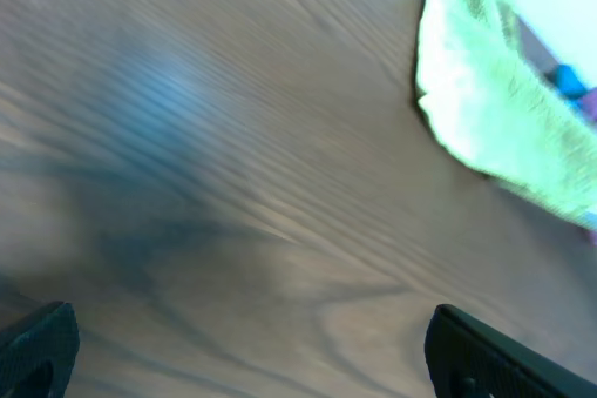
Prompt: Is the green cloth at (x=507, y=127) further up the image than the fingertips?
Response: Yes

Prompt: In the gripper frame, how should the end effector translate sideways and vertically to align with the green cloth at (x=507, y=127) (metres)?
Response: Right 0.258 meters, then down 0.039 meters

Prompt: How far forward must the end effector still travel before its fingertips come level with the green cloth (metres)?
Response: 0.293 meters

